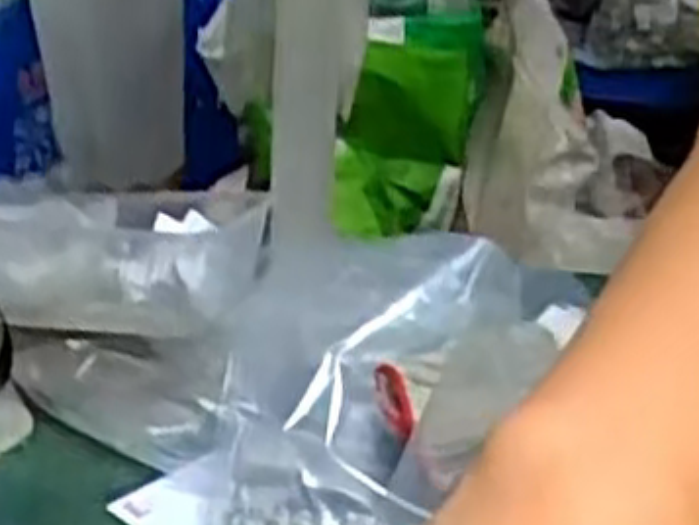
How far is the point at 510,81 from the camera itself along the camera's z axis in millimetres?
1735

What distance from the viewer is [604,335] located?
0.960 ft

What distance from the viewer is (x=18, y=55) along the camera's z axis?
7.049ft

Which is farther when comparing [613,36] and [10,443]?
[613,36]

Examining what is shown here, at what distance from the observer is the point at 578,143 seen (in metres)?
1.657

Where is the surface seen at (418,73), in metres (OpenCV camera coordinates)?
(0.084, -0.230, 1.728)

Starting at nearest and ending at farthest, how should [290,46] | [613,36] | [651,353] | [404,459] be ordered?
[651,353], [404,459], [290,46], [613,36]

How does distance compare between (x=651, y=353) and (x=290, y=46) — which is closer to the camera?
(x=651, y=353)

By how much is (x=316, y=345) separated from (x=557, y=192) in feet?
3.267

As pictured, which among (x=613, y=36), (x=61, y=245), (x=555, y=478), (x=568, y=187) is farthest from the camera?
(x=613, y=36)

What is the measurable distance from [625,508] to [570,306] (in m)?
0.589

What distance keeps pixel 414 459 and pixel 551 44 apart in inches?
47.95

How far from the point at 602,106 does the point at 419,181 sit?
0.331 metres

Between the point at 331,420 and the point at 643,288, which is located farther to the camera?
the point at 331,420

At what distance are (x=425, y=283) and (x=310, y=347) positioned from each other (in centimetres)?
6.8

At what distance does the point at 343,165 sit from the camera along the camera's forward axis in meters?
1.673

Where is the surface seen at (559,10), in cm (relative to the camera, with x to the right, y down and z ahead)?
(28.7, -34.5, 193.7)

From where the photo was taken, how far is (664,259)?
31.1cm

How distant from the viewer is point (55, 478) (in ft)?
2.189

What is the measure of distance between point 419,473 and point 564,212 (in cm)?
109.1

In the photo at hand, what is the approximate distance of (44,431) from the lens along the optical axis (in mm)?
693

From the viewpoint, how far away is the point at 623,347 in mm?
288

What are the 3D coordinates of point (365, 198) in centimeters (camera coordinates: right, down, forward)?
(1.9, -7.5, 168.4)
